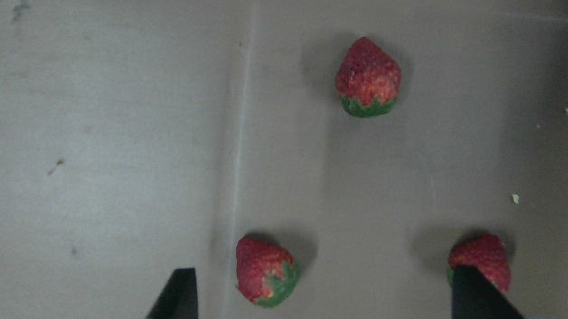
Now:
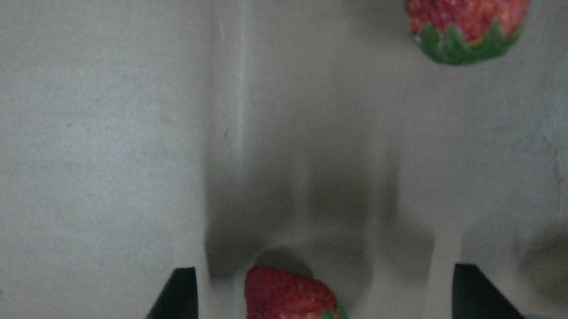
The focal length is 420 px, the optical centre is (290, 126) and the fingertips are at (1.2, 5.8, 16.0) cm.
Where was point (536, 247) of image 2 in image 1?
[420, 232]
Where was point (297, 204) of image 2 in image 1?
[272, 198]
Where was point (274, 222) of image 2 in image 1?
[257, 209]
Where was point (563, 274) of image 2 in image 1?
[438, 251]
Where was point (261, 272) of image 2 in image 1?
[247, 239]
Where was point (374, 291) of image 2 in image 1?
[319, 258]
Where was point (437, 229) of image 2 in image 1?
[357, 219]
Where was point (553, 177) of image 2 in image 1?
[428, 187]
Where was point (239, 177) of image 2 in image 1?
[237, 180]
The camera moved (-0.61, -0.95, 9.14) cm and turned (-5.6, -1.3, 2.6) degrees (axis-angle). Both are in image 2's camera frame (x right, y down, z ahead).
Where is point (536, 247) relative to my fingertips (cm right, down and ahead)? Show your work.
Match in image 1: (420, 232)
Lens distortion: small
With the camera's turn undone = (420, 232) rotated by (5.6, 1.3, -2.6) degrees = (432, 184)
Parallax in x = 432 - 536 = -104 px
Pixels from centre = 432 - 290 = 142 px
Depth = (focal length · move right - pixels from centre · move ahead) / parallax = (420 · (-0.61) - 142 · 9.14) / (-104) = (-256.2 - 1297.88) / (-104) = -1554.08 / (-104) = 14.9 cm
Right of the camera = (x - centre x) · depth / focal length = (536 - 290) · 14.9 / 420 = 8.7 cm
Down from the camera = (y - centre y) · depth / focal length = (247 - 126) · 14.9 / 420 = 4.3 cm
From the fingertips = (right, down, depth) - fingertips = (8.7, 4.3, 14.9) - (1.2, 5.8, 16.0) = (7.5, -1.5, -1.1) cm
Between the fingers? no
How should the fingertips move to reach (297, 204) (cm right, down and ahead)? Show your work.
Match in image 1: (272, 198)
Lens distortion: small
With the camera's turn undone = (272, 198) rotated by (5.6, 1.3, -2.6) degrees = (284, 157)
Parallax in y = 157 - 204 = -47 px
Pixels from centre = 157 - 126 = 31 px
Depth = (focal length · move down - pixels from centre · move ahead) / parallax = (420 · (-0.95) - 31 · 9.14) / (-47) = (-399 - 283.34) / (-47) = -682.34 / (-47) = 14.5 cm
Right of the camera = (x - centre x) · depth / focal length = (297 - 290) · 14.5 / 420 = 0.2 cm
Down from the camera = (y - centre y) · depth / focal length = (204 - 126) · 14.5 / 420 = 2.7 cm
From the fingertips = (right, down, depth) - fingertips = (0.2, 2.7, 14.5) - (1.2, 5.8, 16.0) = (-1.0, -3.1, -1.5) cm
Between the fingers? no
